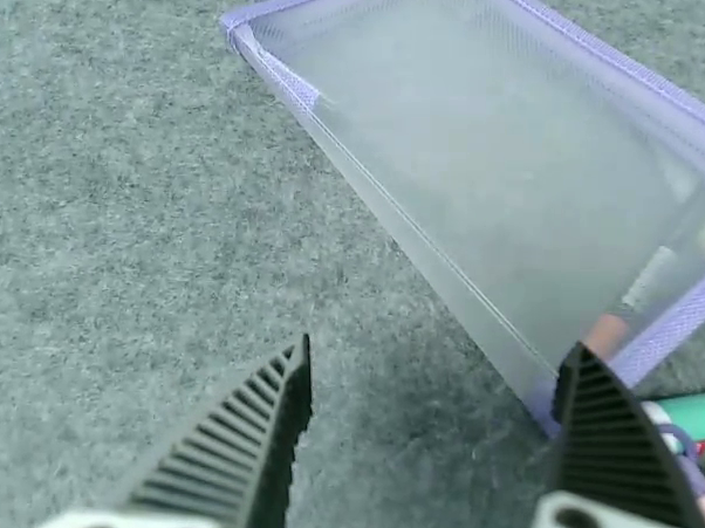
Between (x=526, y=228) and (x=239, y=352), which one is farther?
(x=526, y=228)

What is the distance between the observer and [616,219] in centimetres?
22.6

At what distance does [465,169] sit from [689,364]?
0.383ft

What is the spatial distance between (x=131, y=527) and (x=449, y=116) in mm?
216

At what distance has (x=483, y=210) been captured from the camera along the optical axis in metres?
0.226

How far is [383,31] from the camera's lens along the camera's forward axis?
0.264m

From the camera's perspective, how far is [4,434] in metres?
0.186

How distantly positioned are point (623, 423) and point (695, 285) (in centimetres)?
15.3

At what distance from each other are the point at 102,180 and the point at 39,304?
0.188ft

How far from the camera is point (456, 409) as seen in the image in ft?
0.634

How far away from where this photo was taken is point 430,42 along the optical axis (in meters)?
0.262

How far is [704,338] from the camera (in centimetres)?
20.7

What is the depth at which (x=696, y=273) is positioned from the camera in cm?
21.7

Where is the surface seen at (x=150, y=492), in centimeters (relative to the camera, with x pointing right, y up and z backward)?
(-3.1, -3.5, -8.0)

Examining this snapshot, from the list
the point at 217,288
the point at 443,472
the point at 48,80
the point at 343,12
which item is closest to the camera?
the point at 443,472

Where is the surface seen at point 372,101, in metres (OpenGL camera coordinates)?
(0.010, 0.076, -0.247)

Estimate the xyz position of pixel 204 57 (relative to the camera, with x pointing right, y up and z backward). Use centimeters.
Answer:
(-7.1, 9.8, -25.4)

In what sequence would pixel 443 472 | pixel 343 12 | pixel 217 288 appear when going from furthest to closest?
1. pixel 343 12
2. pixel 217 288
3. pixel 443 472

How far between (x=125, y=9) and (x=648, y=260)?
0.269 m

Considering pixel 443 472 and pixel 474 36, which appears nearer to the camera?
pixel 443 472

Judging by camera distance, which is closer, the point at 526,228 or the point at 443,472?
the point at 443,472

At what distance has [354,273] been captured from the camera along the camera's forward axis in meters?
0.213

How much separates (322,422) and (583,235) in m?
0.132
